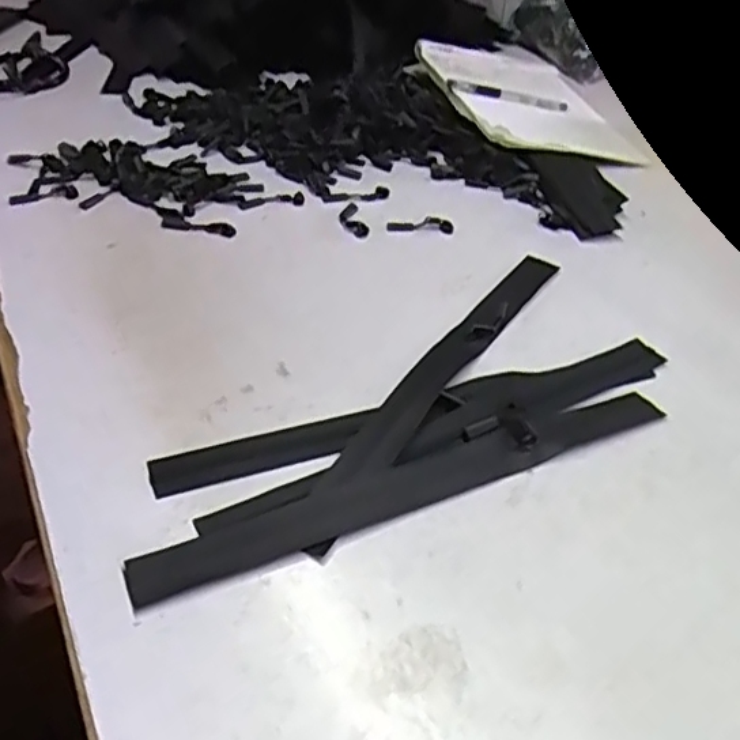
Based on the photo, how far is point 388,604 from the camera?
1.313 feet

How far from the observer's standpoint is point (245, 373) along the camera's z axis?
52.0 centimetres

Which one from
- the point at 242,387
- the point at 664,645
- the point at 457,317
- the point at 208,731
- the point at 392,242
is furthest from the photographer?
the point at 392,242

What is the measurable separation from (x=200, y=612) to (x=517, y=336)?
1.004 feet

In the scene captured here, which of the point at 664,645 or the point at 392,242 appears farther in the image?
the point at 392,242

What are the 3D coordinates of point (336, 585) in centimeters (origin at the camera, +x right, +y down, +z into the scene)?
(-1.8, 11.4, 40.6)

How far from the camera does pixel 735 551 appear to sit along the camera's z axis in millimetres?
434

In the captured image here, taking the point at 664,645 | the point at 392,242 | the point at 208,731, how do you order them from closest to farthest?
the point at 208,731
the point at 664,645
the point at 392,242

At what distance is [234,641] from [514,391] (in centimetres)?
24.7

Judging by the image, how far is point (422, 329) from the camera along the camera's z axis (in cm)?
56.5

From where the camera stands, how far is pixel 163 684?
0.360m

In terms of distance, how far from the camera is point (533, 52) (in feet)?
3.375

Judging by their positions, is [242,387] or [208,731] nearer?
[208,731]

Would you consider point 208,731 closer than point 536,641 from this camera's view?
Yes

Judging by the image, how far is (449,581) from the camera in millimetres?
415

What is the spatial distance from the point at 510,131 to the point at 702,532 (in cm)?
45.3

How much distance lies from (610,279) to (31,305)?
45.4cm

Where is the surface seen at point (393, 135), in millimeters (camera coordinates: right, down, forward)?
(24, -239, 780)

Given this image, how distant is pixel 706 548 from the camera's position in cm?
43.5

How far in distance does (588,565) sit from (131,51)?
0.771m

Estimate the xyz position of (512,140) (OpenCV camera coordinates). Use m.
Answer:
(0.139, -0.225, 0.751)

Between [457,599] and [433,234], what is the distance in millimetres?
359

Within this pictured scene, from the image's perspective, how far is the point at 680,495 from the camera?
0.463 m
